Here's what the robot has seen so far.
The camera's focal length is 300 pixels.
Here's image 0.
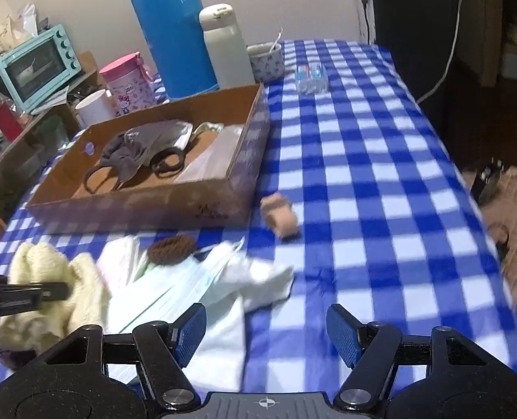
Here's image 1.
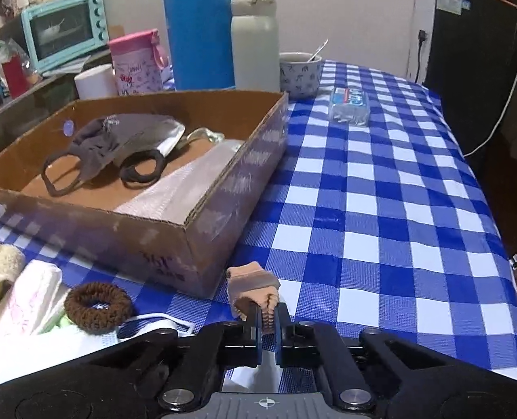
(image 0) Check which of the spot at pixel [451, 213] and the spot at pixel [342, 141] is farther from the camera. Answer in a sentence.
In terms of distance to the camera, between the spot at pixel [451, 213] and the spot at pixel [342, 141] the larger belongs to the spot at pixel [342, 141].
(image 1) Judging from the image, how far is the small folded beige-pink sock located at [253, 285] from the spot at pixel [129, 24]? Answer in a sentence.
The small folded beige-pink sock located at [253, 285] and the spot at pixel [129, 24] are 1.437 m apart.
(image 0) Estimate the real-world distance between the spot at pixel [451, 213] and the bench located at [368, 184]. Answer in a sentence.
The spot at pixel [451, 213] and the bench located at [368, 184] are 0.096 m apart.
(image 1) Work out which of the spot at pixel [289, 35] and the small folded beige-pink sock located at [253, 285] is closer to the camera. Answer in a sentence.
Of the spot at pixel [289, 35] and the small folded beige-pink sock located at [253, 285], the lower depth value goes to the small folded beige-pink sock located at [253, 285].
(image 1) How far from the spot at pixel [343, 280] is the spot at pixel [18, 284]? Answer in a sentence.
Measured point to point, the spot at pixel [18, 284] and the spot at pixel [343, 280] are 0.250 m apart.
